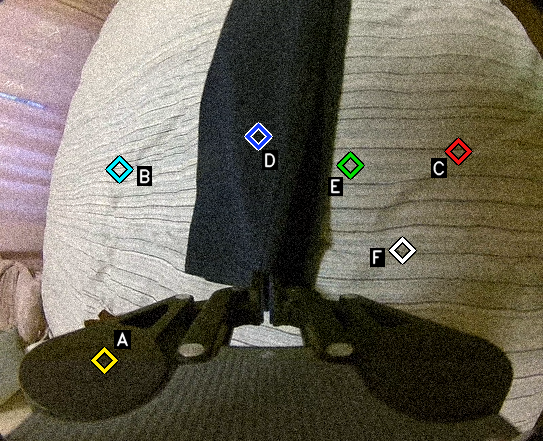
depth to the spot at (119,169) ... 435 mm
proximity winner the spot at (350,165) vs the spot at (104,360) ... the spot at (104,360)
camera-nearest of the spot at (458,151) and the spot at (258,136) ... the spot at (458,151)
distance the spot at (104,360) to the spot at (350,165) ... 212 mm
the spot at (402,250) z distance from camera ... 182 mm
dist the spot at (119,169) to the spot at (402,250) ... 494 mm
